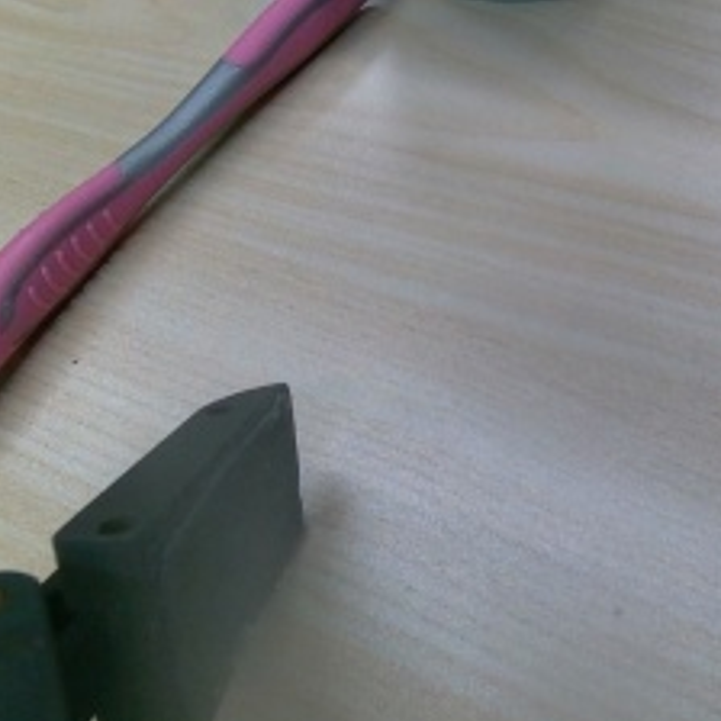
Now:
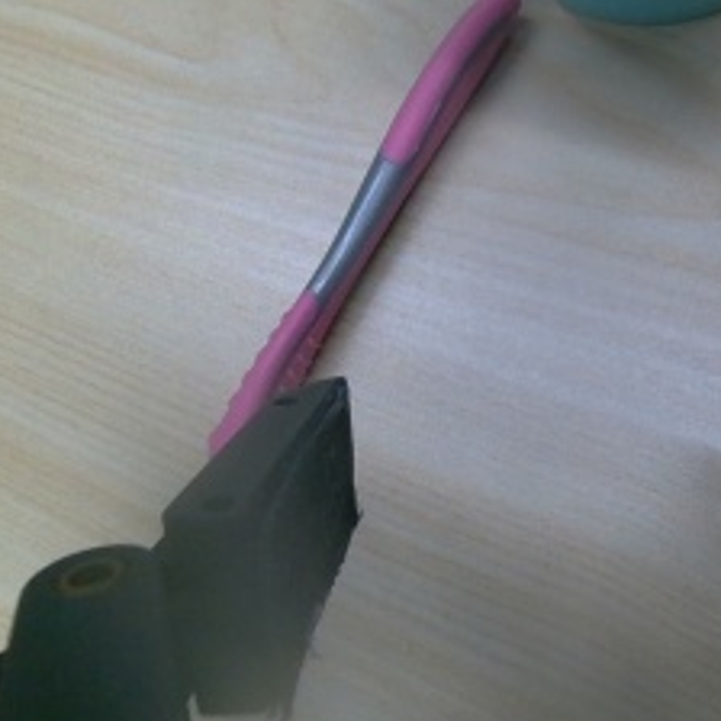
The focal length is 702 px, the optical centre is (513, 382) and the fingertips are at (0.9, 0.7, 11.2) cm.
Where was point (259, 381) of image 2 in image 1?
[15, 255]
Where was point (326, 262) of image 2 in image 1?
[147, 139]
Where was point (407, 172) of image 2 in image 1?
[253, 76]
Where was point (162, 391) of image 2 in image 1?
out of view
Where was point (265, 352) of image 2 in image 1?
[33, 225]
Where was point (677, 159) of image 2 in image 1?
[526, 94]
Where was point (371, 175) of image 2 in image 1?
[212, 74]
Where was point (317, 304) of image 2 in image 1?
[123, 178]
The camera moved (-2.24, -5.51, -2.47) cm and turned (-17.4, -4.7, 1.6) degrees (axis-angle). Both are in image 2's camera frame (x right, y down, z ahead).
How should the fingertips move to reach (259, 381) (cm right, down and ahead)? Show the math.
Match in image 1: (15, 255)
Lens distortion: small
Corrected for the turn = (15, 255) rotated by (17.4, 4.7, -1.6) degrees = (46, 43)
Disparity in y = 43 − 381 = -338 px
Pixels from centre = 43 − 382 = -339 px
Depth = (focal length × move down − pixels from centre × move ahead) ÷ disparity = (702 × (-5.51) − (-339) × (-2.47)) ÷ (-338) = (-3868.02 − 837.33) ÷ (-338) = -4705.35 ÷ (-338) = 13.9 cm
Right of the camera = (x − centre x) × depth ÷ focal length = (259 − 513) × 13.9 ÷ 702 = -5.0 cm
Down from the camera = (y − centre y) × depth ÷ focal length = (381 − 382) × 13.9 ÷ 702 = 0.0 cm
Offset = (right, down, depth) − fingertips = (-5.0, 0.0, 13.9) − (0.9, 0.7, 11.2) = (-5.9, -0.7, 2.7) cm
Is that point where the fingertips would close? no
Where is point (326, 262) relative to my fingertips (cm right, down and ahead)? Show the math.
Match in image 1: (147, 139)
Lens distortion: small
Corrected for the turn = (147, 139) rotated by (17.4, 4.7, -1.6) degrees = (154, -107)
Disparity in y = -107 − 262 = -369 px
Pixels from centre = -107 − 382 = -489 px
Depth = (focal length × move down − pixels from centre × move ahead) ÷ disparity = (702 × (-5.51) − (-489) × (-2.47)) ÷ (-369) = (-3868.02 − 1207.83) ÷ (-369) = -5075.85 ÷ (-369) = 13.8 cm
Right of the camera = (x − centre x) × depth ÷ focal length = (326 − 513) × 13.8 ÷ 702 = -3.7 cm
Down from the camera = (y − centre y) × depth ÷ focal length = (262 − 382) × 13.8 ÷ 702 = -2.4 cm
Offset = (right, down, depth) − fingertips = (-3.7, -2.4, 13.8) − (0.9, 0.7, 11.2) = (-4.6, -3.1, 2.6) cm
Is that point where the fingertips would close? no
